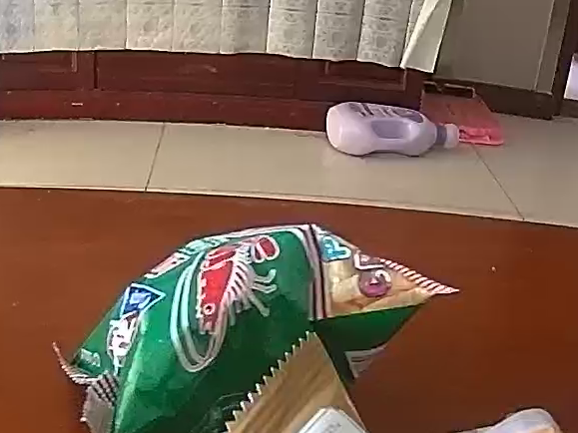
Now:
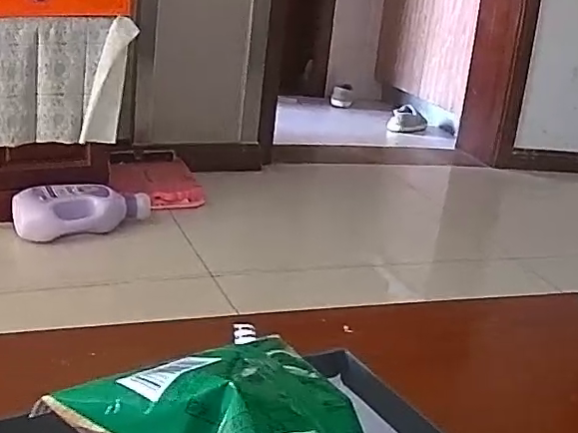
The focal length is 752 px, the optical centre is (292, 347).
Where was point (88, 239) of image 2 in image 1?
[398, 159]
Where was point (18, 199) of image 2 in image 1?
[335, 111]
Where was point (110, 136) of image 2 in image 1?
[429, 65]
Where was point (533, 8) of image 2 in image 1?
out of view
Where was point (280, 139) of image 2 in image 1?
[569, 93]
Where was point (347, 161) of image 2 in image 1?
out of view
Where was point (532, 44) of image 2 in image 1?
out of view
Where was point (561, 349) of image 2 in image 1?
out of view
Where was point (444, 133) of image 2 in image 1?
out of view
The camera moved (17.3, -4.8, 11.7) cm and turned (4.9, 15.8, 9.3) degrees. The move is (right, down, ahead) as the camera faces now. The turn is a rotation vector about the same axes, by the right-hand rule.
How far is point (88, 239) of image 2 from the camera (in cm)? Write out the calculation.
Match in image 1: (398, 159)
Lens distortion: too large to triangulate
Estimated depth ≈ 170.6 cm
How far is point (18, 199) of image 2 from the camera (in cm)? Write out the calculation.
Match in image 1: (335, 111)
Lens distortion: too large to triangulate
Estimated depth ≈ 166.3 cm
